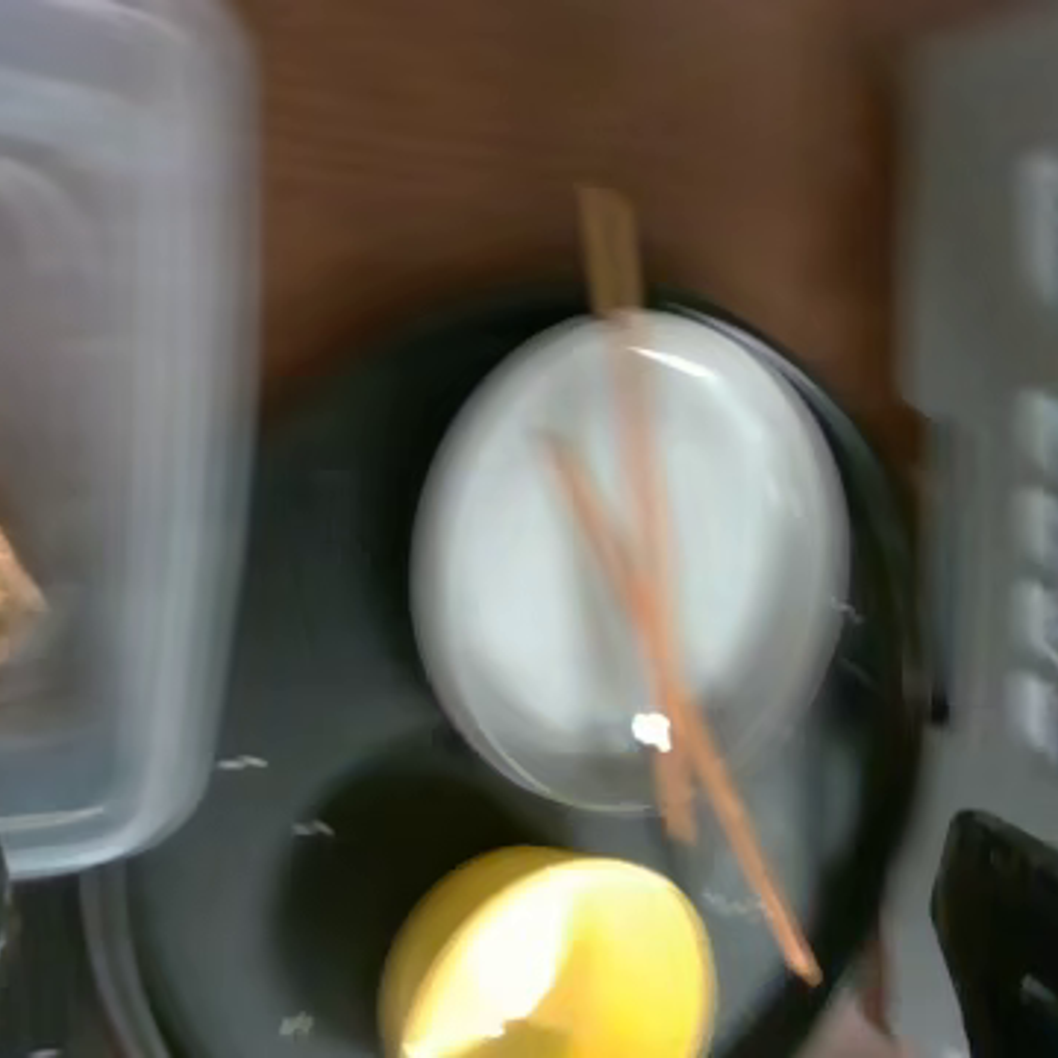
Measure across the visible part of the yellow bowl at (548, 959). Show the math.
Actual size ≈ 11.5 cm
Edges: (392, 952), (709, 952)
Size in pixels = 709 - 392 = 317 px
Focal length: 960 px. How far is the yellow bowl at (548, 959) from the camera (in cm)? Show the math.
Distance from the camera = focal length * actual size / size in pixels = 960 * 11.5 / 317 = 34.8 cm
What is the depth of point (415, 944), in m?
0.33
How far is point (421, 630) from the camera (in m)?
0.32
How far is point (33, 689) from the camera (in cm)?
27.9
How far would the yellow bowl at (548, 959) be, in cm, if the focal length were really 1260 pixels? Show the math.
Distance from the camera = focal length * actual size / size in pixels = 1260 * 11.5 / 317 = 45.7 cm
